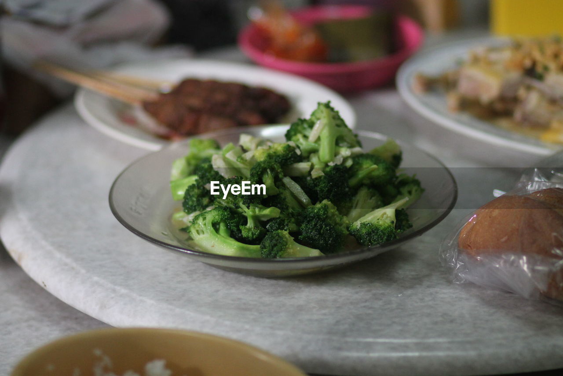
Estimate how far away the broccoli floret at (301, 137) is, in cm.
76.3
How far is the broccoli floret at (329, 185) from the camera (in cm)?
73.6
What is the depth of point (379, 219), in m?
0.72
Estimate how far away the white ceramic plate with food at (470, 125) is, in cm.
89.7
